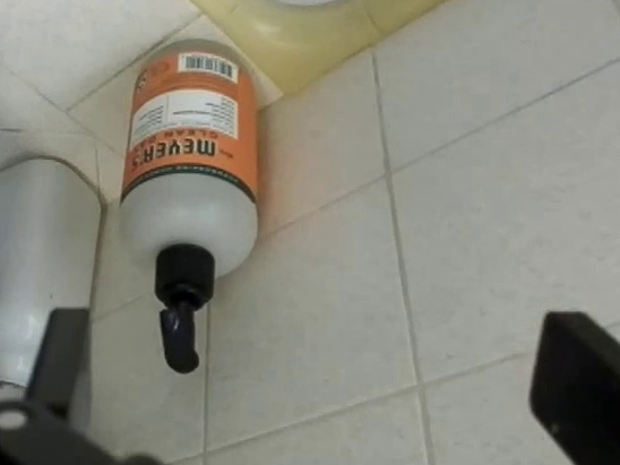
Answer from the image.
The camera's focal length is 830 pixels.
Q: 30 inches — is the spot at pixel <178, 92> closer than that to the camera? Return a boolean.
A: True
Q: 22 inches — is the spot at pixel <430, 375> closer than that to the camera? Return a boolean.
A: True
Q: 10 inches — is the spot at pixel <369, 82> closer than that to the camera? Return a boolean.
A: False
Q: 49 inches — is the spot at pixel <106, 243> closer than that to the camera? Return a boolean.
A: True
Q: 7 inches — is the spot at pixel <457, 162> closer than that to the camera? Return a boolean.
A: False
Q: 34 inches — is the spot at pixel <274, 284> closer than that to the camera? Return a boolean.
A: True
